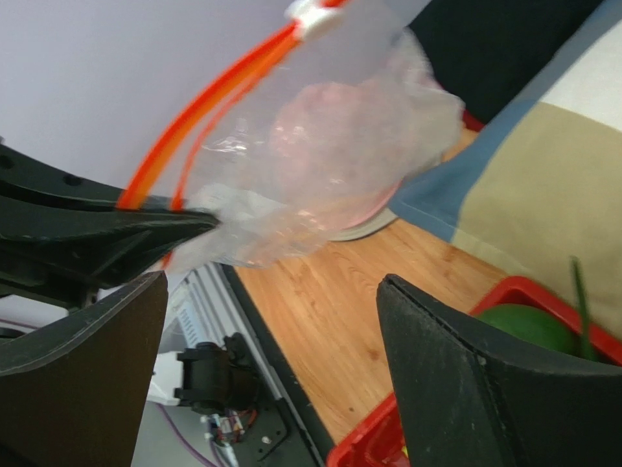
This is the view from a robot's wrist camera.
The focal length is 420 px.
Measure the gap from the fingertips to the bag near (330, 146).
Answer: About 0.108 meters.
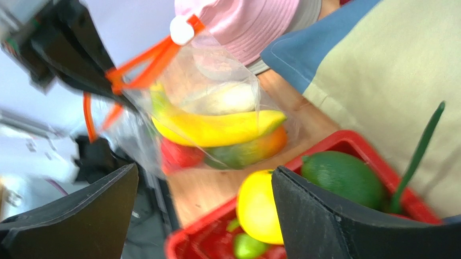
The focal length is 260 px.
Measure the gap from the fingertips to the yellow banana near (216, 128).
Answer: About 0.102 meters.
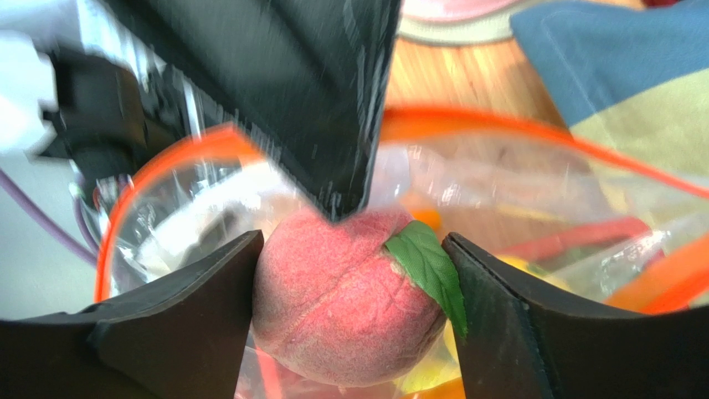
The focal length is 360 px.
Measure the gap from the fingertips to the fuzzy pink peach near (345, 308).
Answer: About 0.047 meters.
